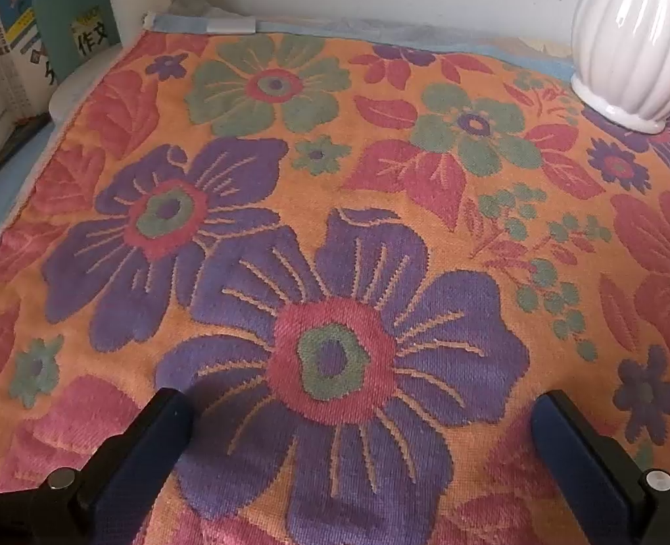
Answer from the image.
Input: Along the viewing direction, how far away is the surface at (195, 457) in centimeters? Just the number.
Output: 10.1
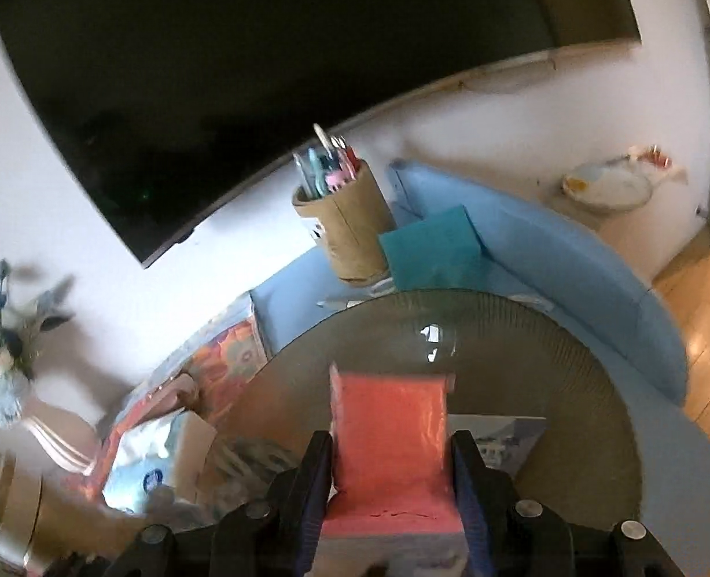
Input: Along the viewing direction, how far away is the surface at (121, 202) in centimeters? Just the number.
Output: 33.7
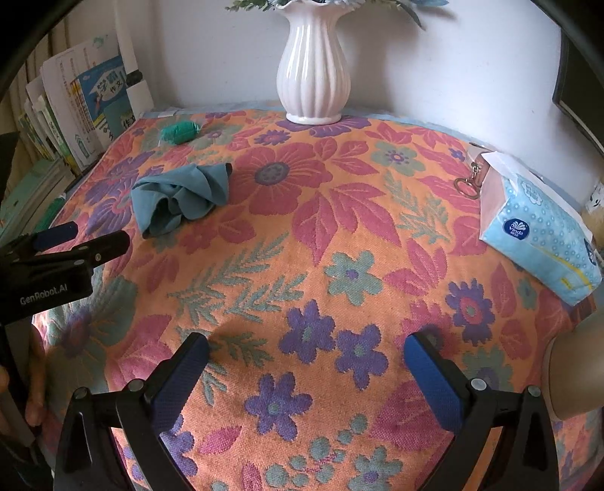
Input: Along the viewing direction, how far away is the surface at (122, 149) in centimeters? Just the number.
Output: 25.9
